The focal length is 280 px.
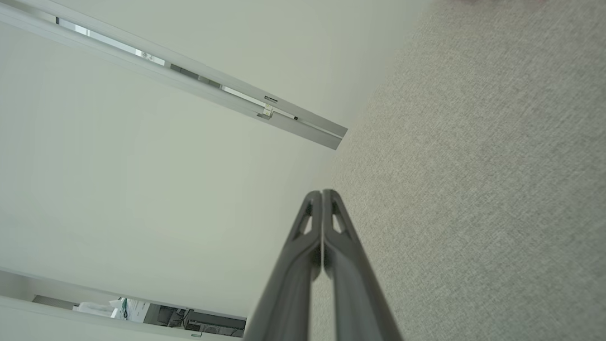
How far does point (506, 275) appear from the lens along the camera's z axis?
148 mm

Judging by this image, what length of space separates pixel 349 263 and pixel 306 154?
0.78 m

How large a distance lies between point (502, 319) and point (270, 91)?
0.69 meters

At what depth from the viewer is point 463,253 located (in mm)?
175

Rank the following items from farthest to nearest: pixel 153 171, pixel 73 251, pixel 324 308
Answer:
pixel 73 251, pixel 153 171, pixel 324 308

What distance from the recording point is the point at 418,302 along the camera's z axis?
19.5 centimetres

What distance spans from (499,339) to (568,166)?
100 millimetres

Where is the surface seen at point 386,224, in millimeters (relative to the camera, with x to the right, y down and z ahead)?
(79, 51, 255)

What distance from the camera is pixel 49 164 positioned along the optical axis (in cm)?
83.6

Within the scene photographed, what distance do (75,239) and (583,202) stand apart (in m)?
1.33

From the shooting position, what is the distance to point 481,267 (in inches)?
6.38

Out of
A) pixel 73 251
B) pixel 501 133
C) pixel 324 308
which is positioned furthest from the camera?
pixel 73 251

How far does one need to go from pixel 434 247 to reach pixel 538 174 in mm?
82

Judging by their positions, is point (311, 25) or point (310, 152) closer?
point (311, 25)

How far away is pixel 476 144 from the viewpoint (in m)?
0.19

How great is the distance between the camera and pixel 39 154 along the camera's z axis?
81.5 centimetres

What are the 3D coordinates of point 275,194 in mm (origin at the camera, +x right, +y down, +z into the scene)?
(-91, 81, 926)

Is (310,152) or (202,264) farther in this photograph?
(202,264)

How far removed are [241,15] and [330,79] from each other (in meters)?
0.26

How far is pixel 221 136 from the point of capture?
807 mm

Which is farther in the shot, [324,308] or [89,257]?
[89,257]

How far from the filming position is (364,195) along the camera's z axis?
311 mm

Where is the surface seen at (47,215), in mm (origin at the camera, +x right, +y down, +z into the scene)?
(-879, 155, 939)
